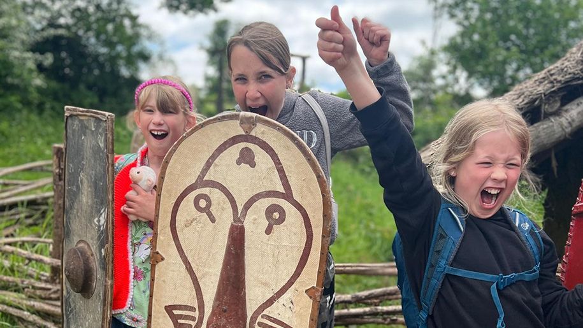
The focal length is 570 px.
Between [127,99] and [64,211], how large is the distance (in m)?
15.8

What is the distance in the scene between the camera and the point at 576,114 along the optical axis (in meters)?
3.03

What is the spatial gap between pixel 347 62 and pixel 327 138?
366 mm

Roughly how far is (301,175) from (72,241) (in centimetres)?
97

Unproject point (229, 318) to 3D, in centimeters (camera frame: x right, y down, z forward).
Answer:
(-19, 47, 173)

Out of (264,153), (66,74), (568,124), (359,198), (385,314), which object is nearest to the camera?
(264,153)

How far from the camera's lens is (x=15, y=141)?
10.5m

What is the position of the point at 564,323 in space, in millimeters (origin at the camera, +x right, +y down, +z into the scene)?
(877, 513, 1832)

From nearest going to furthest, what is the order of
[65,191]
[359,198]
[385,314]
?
[65,191] < [385,314] < [359,198]

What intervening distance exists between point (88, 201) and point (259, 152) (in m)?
0.70

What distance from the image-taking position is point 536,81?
3.25 m

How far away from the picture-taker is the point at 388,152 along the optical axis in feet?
5.50

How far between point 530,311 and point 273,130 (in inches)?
38.2

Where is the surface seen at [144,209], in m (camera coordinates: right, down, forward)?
(-0.54, 0.17, 2.08)

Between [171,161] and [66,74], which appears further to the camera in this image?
[66,74]

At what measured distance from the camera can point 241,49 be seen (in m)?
1.90

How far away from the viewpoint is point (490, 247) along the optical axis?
1804mm

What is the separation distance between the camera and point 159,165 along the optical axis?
86.8 inches

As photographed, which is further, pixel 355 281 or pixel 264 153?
pixel 355 281

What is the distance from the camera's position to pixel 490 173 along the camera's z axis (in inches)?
70.1

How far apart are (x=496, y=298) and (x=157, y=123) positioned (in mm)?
1324

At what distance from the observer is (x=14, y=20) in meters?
12.0

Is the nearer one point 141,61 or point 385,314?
point 385,314
